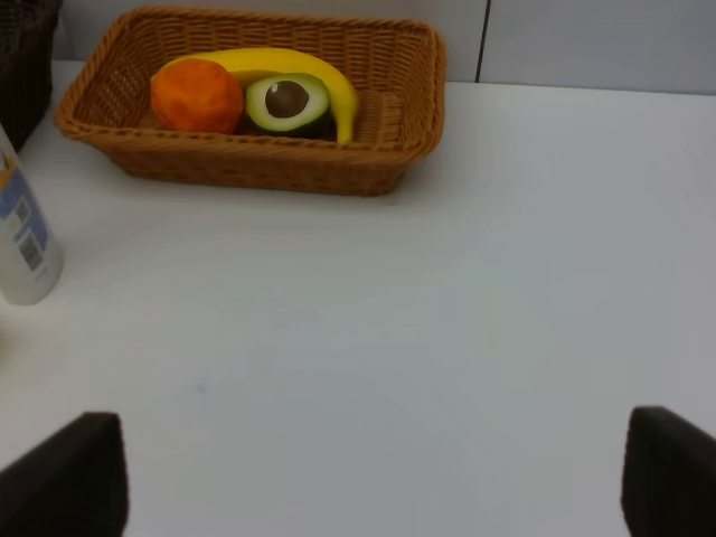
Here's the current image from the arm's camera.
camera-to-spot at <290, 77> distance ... 575 mm
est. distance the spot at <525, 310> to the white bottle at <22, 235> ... 346 mm
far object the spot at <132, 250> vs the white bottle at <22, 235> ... the spot at <132, 250>
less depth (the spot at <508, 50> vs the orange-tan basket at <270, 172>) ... the orange-tan basket at <270, 172>
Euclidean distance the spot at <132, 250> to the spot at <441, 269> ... 237 mm
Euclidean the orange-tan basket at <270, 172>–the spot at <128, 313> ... 154 mm
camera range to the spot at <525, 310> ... 480 mm
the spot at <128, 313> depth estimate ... 478 mm
